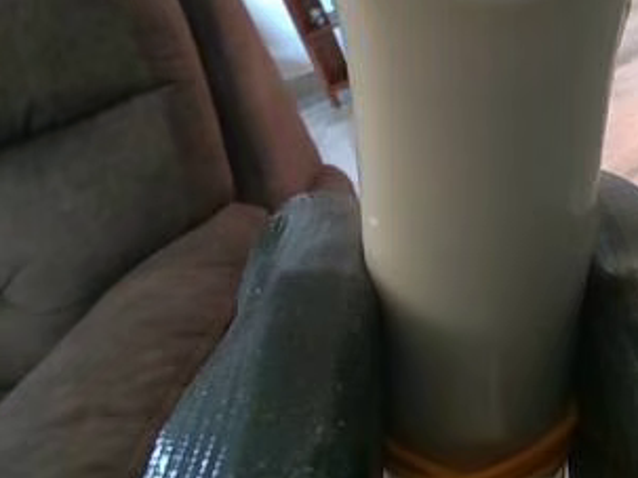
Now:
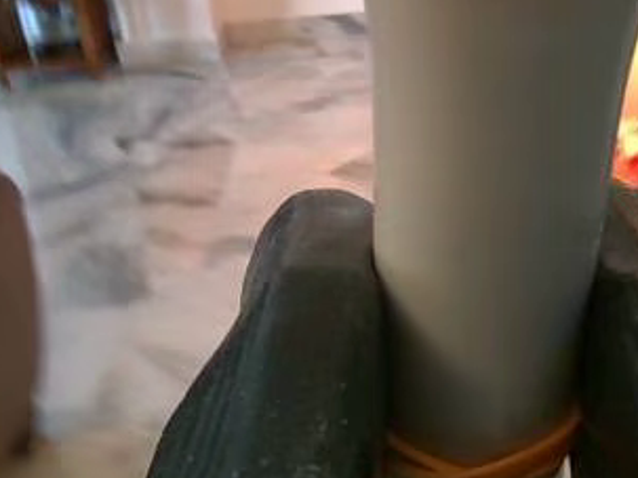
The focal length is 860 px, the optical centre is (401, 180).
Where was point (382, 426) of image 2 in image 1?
on the gripper
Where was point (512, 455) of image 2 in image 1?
on the gripper
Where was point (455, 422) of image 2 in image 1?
on the gripper
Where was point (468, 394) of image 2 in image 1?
on the gripper
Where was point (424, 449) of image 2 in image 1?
on the gripper
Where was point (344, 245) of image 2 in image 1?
on the gripper
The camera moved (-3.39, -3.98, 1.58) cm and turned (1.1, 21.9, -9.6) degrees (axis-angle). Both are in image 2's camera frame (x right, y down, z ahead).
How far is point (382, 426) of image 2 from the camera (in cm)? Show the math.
Match in image 1: it moves with the camera, so can't triangulate
Depth by eye ≈ 6.7 cm
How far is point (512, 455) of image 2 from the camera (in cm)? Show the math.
Match in image 1: it moves with the camera, so can't triangulate
Depth by eye ≈ 8.1 cm
